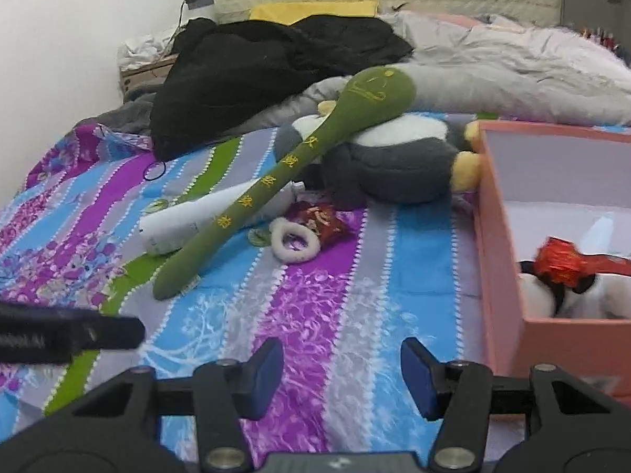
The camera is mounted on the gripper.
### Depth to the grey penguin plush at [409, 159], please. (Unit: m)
0.446

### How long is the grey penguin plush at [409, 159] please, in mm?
232

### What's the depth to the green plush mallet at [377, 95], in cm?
49.1

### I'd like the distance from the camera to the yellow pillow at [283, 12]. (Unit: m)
1.630

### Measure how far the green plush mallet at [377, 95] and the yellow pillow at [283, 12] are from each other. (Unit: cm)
152.7

